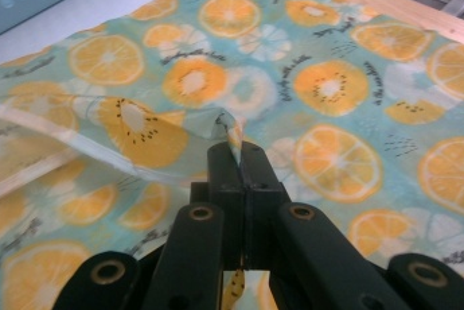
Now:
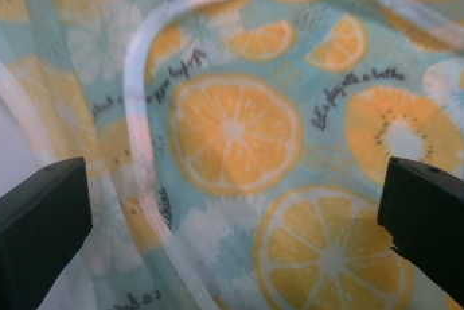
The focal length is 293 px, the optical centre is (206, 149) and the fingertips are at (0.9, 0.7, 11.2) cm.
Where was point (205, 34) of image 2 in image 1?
[44, 203]
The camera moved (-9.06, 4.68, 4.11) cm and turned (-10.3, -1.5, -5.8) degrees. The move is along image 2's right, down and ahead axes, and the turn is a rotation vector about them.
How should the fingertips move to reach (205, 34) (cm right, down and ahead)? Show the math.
Match in image 1: (44, 203)
Lens distortion: small
With the camera's turn undone = (44, 203) rotated by (10.3, 1.5, 5.8) degrees = (54, 134)
Disparity in x = 54 - 205 = -151 px
Pixels from centre = 54 - 206 = -152 px
Depth = (focal length * move right - pixels from centre * move ahead) / disparity = (293 * (-9.06) - (-152) * 4.11) / (-151) = (-2654.58 - (-624.72)) / (-151) = -2029.86 / (-151) = 13.4 cm
Right of the camera = (x - centre x) * depth / focal length = (205 - 206) * 13.4 / 293 = 0.0 cm
Down from the camera = (y - centre y) * depth / focal length = (34 - 149) * 13.4 / 293 = -5.3 cm
From the fingertips = (right, down, depth) - fingertips = (0.0, -5.3, 13.4) - (0.9, 0.7, 11.2) = (-0.9, -6.0, 2.2) cm
Is that point where the fingertips would close? no
